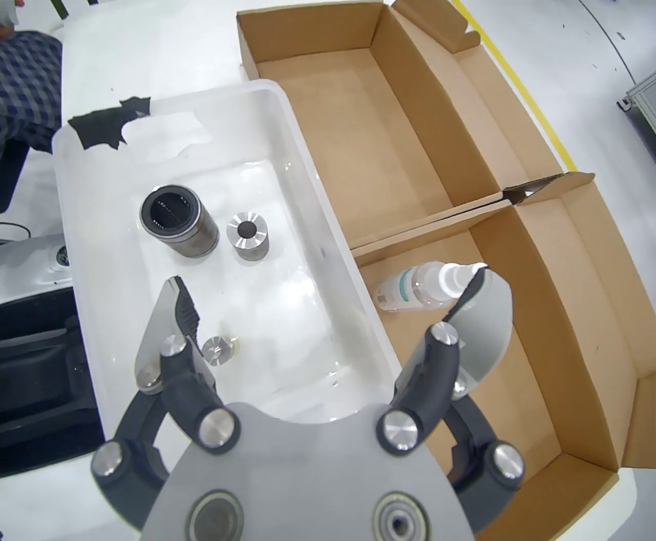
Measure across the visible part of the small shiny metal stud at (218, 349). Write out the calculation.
True span ≈ 2.4 cm
Edges: (216, 365), (220, 336)
Apparent span = √((220 − 216)² + (365 − 336)²) = 29 px
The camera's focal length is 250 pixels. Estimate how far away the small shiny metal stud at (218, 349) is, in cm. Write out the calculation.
Distance = focal length × true span ÷ apparent span = 250 × 2.4 ÷ 29 = 20.7 cm
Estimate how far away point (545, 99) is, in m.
1.410
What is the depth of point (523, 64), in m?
1.458
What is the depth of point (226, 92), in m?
0.212
